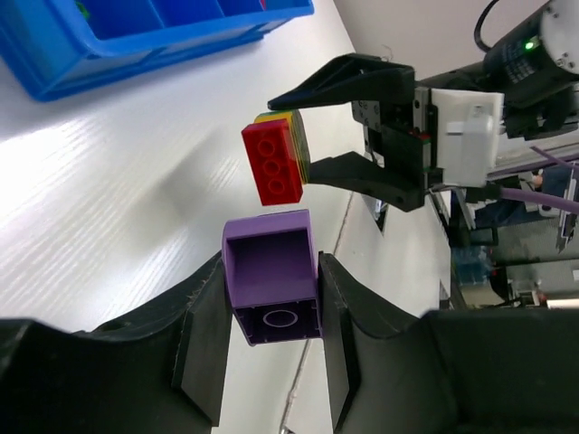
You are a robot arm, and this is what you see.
Comparing how far point (324, 42) and point (256, 133) are from the camera, the farther is point (324, 42).
Point (350, 391) lies at a distance from point (151, 202) of about 269 mm.
Looking through the camera, point (151, 202) is about 296 mm away.
When point (350, 391) and point (372, 286) are compared by distance to the camera, the closer is point (350, 391).
Point (391, 27) lies at roughly 798 mm from the camera.
The range from the camera to point (227, 392) is 323 mm.
The distance separating point (372, 286) and point (391, 27) is roughly 584 mm.
